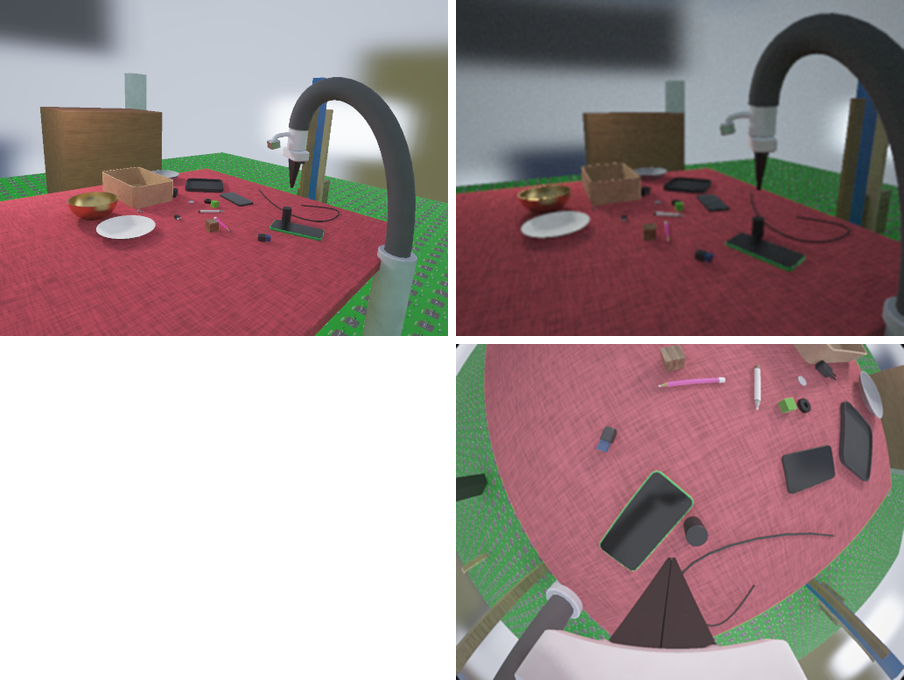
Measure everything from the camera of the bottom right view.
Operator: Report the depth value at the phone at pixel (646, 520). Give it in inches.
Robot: 9.9 inches
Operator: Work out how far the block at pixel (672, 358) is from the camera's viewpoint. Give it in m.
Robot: 0.175 metres
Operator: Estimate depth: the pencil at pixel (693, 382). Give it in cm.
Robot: 20.6 centimetres
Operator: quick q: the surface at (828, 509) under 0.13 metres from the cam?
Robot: no
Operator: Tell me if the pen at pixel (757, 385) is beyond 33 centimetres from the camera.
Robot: no
